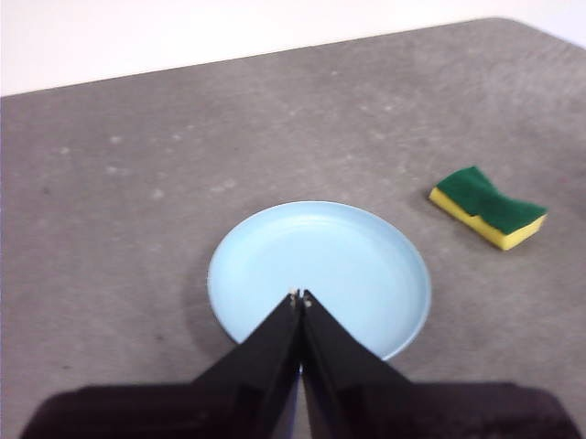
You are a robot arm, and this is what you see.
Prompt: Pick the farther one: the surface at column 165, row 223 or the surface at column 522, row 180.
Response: The surface at column 522, row 180

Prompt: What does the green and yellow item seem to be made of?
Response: It seems to be made of yellow foam with a green scouring layer on top.

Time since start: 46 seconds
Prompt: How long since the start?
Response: It has been 46 seconds since the start.

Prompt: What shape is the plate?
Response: Round

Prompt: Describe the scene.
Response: A pale blue plate sits empty on a dark grey-brown surface, with a green and yellow sponge to its upper right. A black gripper reaches in from the bottom of the view, its tip over the near part of the plate. Behind the surface is a plain, pale background.

